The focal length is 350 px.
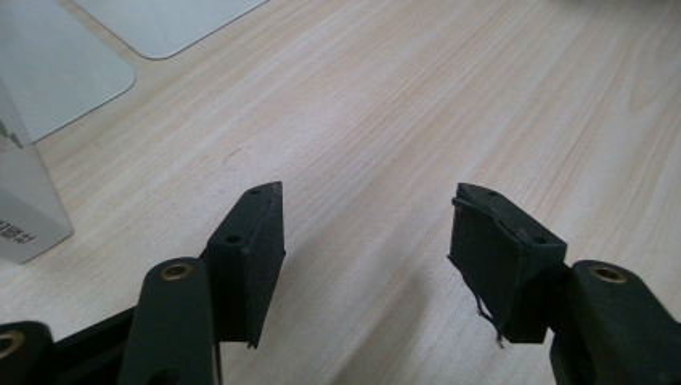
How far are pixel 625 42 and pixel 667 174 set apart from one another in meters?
0.09

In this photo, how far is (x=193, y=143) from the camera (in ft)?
0.43

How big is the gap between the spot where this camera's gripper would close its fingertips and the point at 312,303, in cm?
3.3

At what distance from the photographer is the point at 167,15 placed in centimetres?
16.1

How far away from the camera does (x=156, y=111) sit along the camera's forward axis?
13.6 centimetres

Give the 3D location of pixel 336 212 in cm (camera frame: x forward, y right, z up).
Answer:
(12.5, -0.1, -0.7)

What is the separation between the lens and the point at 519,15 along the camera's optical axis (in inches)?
7.66

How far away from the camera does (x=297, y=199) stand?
0.413 feet

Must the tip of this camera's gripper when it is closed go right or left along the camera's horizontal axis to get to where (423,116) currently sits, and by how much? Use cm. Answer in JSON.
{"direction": "right", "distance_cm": 2.6}

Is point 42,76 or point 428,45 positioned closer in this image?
point 42,76

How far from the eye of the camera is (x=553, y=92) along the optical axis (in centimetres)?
16.8

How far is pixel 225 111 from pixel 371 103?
0.201ft

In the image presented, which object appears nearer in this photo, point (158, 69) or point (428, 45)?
point (158, 69)

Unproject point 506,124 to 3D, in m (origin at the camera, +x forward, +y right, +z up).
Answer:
(0.155, 0.074, 0.031)

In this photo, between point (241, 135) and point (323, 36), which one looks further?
point (323, 36)

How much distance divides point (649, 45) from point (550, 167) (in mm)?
123

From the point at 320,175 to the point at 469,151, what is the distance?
64mm

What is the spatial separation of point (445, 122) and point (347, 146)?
0.05m

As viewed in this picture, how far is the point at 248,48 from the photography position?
0.518 ft

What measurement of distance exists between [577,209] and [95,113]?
0.19 metres

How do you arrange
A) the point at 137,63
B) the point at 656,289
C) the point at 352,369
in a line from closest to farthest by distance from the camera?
the point at 352,369 → the point at 656,289 → the point at 137,63

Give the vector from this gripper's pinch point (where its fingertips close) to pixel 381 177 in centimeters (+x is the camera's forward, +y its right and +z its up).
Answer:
(2.1, 0.6, 1.3)

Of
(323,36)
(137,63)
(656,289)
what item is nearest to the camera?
(656,289)

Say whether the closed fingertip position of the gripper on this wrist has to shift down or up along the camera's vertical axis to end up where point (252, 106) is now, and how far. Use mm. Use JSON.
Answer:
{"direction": "up", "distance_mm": 43}

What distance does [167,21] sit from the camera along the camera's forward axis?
15.9 centimetres

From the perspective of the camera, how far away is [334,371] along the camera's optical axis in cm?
10.1

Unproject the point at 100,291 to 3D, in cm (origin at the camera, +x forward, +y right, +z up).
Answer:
(10.4, -7.2, -3.0)
